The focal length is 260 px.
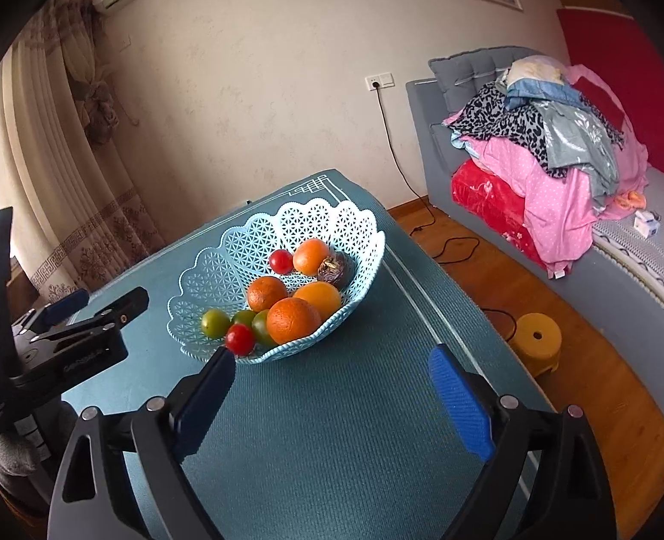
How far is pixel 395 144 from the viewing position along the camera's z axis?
150.1 centimetres

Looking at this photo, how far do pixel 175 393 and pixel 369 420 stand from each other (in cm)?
12.9

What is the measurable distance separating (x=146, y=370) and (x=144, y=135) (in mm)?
1446

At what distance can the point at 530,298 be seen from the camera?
3.069 feet

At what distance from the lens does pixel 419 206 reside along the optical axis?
1.75 m

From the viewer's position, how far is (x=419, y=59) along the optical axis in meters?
1.22

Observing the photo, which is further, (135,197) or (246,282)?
(135,197)

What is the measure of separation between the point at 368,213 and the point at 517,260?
4.035 ft

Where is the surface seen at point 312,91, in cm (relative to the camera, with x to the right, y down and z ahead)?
(-11.0, -98.9, 121.9)

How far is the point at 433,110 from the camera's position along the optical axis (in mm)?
1301

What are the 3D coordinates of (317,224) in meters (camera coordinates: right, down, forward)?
(-0.017, -0.054, 0.307)

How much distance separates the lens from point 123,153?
3.440 feet

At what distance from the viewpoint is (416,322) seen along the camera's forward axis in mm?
207

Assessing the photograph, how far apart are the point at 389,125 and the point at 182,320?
1608 mm

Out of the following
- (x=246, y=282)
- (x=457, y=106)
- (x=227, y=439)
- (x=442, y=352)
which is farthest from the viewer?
(x=457, y=106)

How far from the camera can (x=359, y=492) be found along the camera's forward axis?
0.385ft

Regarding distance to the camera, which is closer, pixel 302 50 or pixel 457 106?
pixel 302 50

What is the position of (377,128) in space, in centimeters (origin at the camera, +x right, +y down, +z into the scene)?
(27.6, -85.5, 142.5)

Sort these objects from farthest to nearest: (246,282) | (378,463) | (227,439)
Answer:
(246,282) > (227,439) > (378,463)

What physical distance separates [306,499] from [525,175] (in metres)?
1.20

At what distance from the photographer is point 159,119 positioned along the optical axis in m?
1.05

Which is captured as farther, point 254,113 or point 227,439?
point 254,113

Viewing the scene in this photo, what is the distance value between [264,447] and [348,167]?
155.4 cm
